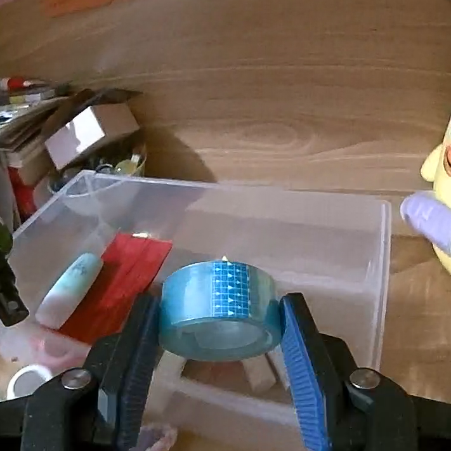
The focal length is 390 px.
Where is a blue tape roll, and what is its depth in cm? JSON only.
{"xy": [219, 310], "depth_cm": 10.6}
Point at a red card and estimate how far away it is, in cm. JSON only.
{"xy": [121, 282], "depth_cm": 28.3}
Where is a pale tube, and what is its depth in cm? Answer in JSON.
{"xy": [66, 288], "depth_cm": 25.8}
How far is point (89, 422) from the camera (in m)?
0.07
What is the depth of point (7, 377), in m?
0.25
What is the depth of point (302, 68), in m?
0.34
